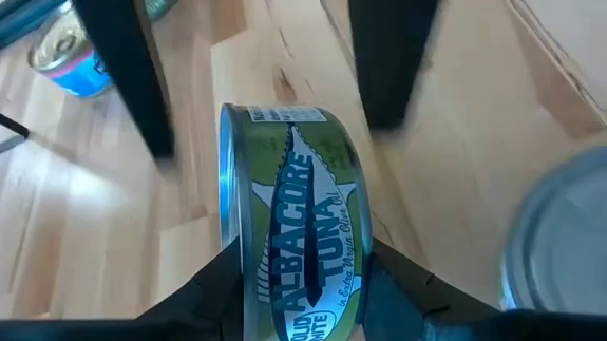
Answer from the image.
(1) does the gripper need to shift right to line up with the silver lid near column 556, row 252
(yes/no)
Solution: yes
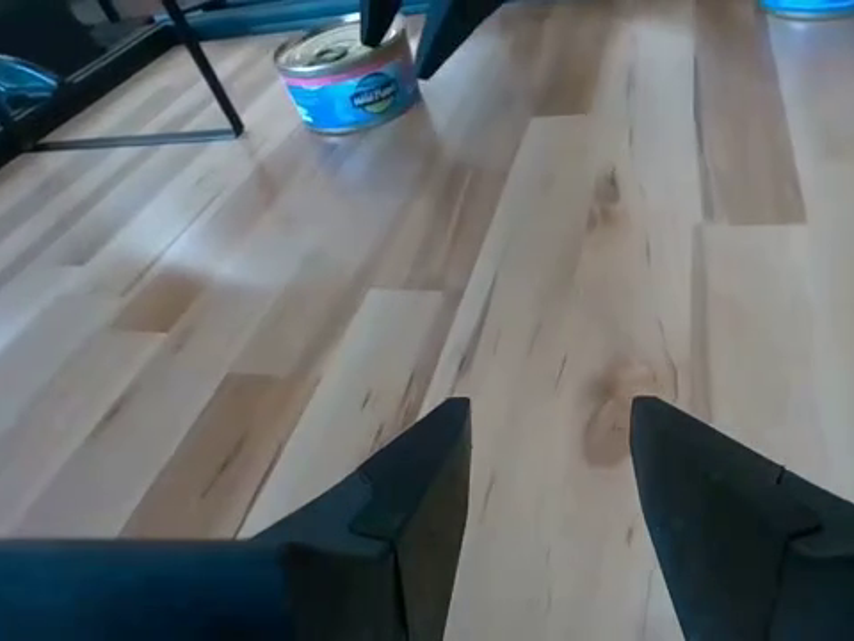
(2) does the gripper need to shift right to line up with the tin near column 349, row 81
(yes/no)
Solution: no
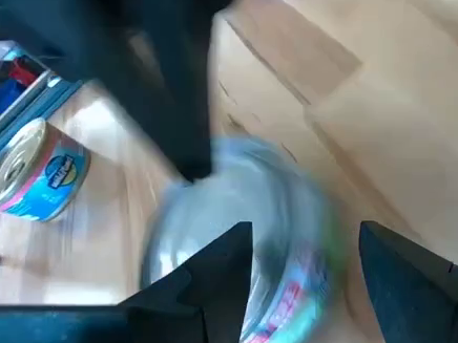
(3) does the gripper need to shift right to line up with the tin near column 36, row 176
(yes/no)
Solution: no
